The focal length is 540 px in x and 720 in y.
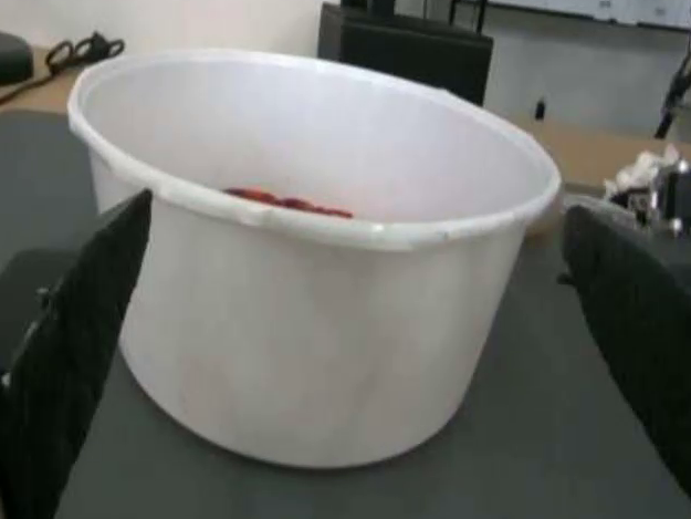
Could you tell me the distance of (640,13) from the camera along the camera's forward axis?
9.393ft

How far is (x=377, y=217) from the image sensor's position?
1.168 feet

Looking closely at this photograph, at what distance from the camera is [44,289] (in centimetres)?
8.5

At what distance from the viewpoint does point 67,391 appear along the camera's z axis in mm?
88

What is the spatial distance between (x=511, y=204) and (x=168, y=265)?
0.172 meters

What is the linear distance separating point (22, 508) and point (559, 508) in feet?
0.681

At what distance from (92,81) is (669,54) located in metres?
3.613

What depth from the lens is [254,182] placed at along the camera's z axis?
35.6 cm

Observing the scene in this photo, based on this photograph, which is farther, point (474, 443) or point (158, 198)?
point (474, 443)

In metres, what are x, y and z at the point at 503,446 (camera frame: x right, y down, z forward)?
(0.071, 0.063, 0.249)

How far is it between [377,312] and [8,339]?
0.405 ft

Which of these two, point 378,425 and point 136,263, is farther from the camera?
point 378,425

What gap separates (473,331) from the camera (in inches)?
8.76

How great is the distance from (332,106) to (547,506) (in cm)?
22.1

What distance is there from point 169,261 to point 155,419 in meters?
0.066

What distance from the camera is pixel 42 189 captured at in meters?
0.369

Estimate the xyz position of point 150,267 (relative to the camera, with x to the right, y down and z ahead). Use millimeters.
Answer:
(-72, 2, 194)

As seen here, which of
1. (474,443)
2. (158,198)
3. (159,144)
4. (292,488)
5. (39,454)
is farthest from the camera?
(159,144)

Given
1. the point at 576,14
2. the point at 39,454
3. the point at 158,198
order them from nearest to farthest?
the point at 39,454, the point at 158,198, the point at 576,14

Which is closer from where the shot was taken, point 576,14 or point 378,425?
point 378,425

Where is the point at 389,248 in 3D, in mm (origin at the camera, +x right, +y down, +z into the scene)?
(13, -3, 166)

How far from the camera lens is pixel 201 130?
32.9 centimetres

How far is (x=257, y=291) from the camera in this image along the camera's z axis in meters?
0.177
